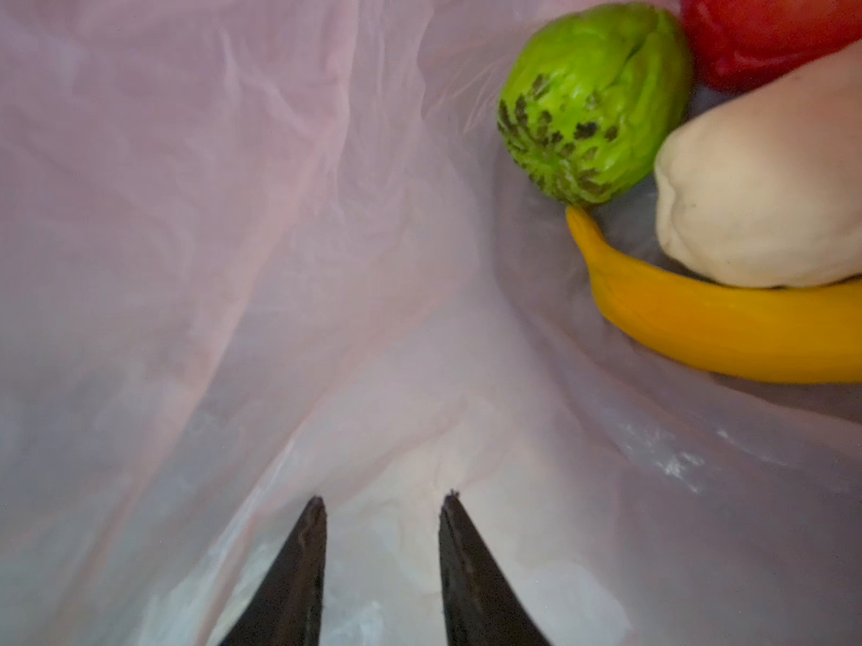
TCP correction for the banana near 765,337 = 13 cm to the right, 2 cm up
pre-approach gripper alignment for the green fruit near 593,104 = 8 cm to the right, 9 cm up
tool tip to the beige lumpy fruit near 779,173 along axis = 5 cm
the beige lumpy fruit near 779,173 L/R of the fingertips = Right
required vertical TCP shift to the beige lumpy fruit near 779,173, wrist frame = 7 cm up
